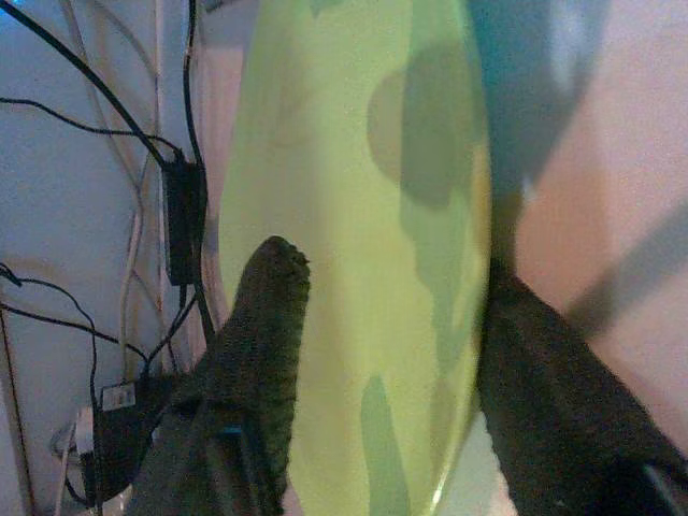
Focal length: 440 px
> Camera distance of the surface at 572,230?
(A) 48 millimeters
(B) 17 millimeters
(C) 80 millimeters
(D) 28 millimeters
C
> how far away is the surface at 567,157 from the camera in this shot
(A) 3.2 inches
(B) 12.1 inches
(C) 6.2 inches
A
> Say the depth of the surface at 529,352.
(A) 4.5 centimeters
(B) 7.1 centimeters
B
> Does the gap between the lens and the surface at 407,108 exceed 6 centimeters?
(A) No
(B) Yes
B
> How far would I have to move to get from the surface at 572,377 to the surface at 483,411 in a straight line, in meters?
0.020 meters
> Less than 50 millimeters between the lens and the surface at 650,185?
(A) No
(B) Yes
A
